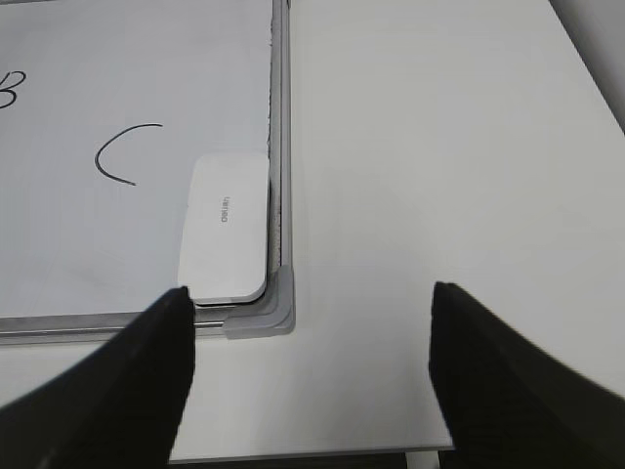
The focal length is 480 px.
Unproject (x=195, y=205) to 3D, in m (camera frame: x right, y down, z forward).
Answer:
(-0.088, -0.008, 0.355)

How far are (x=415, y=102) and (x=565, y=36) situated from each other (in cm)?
18.9

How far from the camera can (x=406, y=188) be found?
0.396 metres

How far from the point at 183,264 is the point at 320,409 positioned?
0.131 metres

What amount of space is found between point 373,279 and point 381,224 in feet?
0.165

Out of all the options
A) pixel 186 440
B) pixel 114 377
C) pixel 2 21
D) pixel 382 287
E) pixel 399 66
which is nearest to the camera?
pixel 114 377

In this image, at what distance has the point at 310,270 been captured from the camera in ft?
1.165

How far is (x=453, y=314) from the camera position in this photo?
0.102 m

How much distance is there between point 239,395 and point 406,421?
104 millimetres

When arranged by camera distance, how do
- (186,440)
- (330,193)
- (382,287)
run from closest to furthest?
(186,440), (382,287), (330,193)

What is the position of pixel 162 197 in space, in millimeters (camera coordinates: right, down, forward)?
(-126, -15, 398)

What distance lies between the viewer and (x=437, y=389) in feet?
0.376

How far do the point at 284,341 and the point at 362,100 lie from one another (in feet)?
0.826

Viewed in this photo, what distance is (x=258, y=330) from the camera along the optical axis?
0.320 meters

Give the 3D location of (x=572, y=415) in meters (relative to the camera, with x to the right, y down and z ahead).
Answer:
(0.036, 0.028, 0.068)

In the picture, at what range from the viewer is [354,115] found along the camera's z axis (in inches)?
17.81

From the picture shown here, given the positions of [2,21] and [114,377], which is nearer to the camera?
[114,377]

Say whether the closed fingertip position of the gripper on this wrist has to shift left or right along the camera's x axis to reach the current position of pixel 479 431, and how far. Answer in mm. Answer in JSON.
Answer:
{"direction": "right", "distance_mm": 33}

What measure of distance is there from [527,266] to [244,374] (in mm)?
212

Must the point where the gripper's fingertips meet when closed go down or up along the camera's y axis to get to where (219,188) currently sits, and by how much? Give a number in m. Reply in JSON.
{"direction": "up", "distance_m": 0.047}

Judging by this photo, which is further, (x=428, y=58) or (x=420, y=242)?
(x=428, y=58)

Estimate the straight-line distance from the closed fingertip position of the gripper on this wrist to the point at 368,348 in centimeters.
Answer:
20.8

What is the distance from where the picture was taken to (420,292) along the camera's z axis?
33.9 centimetres

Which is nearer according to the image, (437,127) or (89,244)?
(89,244)

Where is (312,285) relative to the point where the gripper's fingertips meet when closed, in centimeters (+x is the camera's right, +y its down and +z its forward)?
(0.0, 2.5, 22.6)

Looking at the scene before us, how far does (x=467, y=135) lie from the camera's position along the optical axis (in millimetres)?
428

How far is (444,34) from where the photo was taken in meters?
0.520
